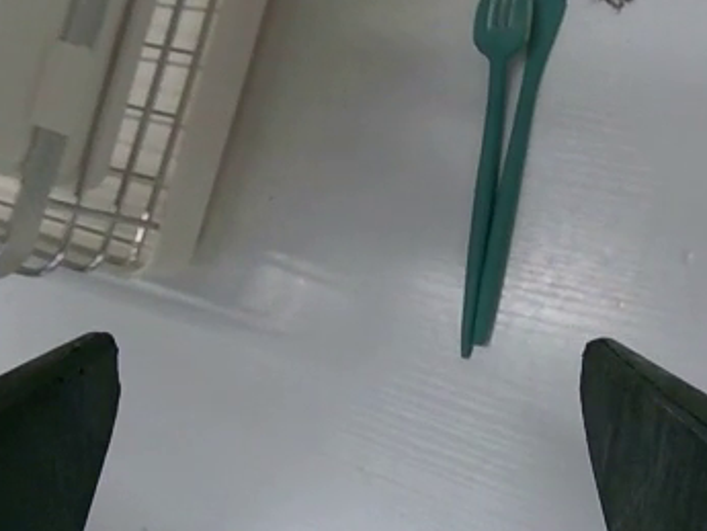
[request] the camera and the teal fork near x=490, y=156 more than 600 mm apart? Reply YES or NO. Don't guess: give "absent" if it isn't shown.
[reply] NO.
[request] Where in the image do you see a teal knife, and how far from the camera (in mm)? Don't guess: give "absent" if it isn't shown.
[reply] x=527, y=95, 349 mm
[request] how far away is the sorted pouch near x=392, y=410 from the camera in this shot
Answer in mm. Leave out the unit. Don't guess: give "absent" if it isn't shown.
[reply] absent
